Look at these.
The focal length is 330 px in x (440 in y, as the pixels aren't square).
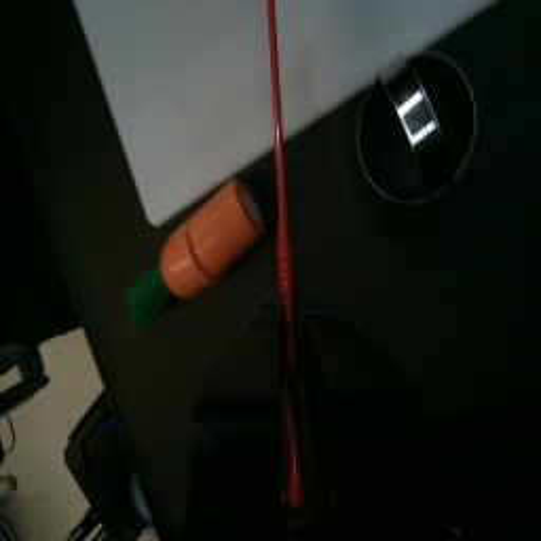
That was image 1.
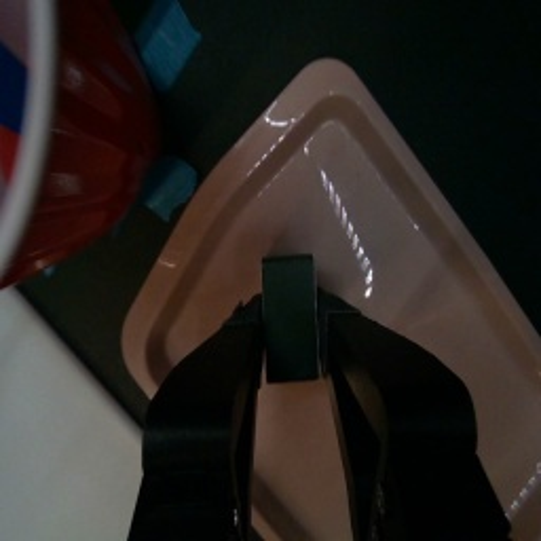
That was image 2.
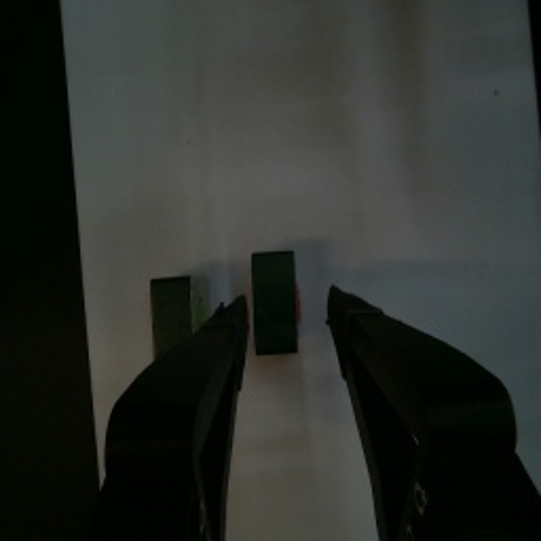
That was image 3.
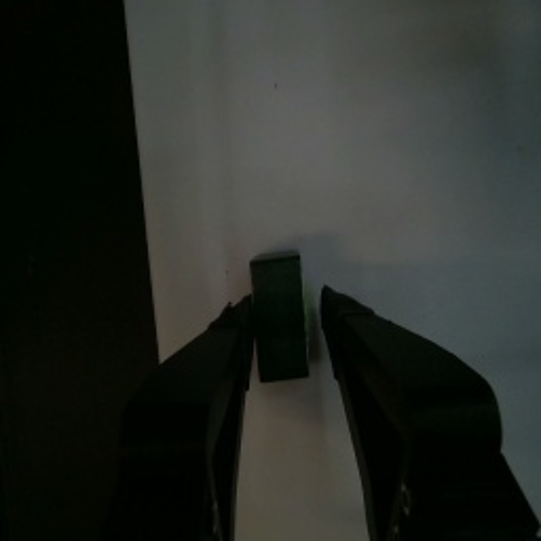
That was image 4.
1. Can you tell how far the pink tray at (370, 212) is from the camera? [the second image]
I'd say 16.3 centimeters.
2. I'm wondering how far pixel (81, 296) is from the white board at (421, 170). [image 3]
Just about 20.7 centimeters.
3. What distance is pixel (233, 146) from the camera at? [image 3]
Its depth is about 19.3 centimeters.
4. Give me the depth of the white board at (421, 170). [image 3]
19.0 centimeters, roughly.
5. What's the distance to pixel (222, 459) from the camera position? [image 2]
The depth is 7.0 centimeters.
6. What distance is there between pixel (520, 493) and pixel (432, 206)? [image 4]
I'd say 10.9 centimeters.
